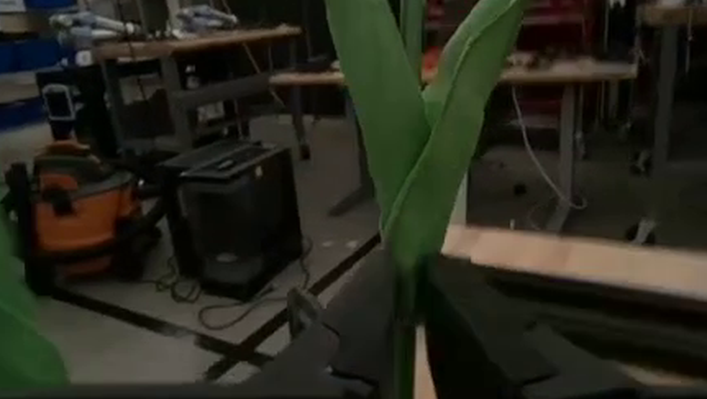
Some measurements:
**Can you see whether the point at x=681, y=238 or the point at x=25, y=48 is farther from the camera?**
The point at x=25, y=48

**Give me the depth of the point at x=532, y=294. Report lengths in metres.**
0.4 metres

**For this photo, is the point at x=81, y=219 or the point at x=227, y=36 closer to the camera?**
The point at x=81, y=219

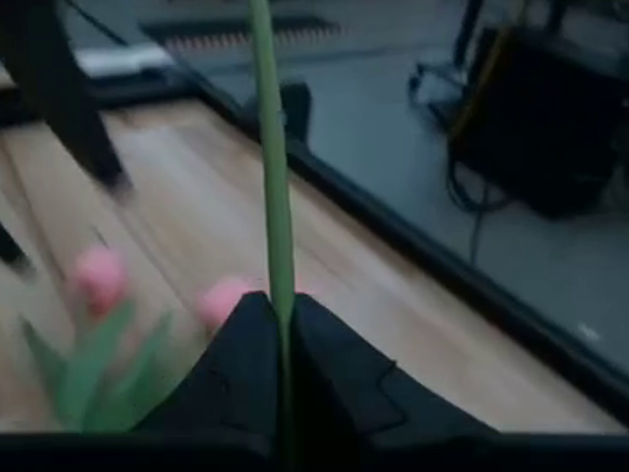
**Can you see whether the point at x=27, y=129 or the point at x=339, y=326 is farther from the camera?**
The point at x=27, y=129

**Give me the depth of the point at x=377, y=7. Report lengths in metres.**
4.5 metres

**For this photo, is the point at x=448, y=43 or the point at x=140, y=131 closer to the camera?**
The point at x=140, y=131

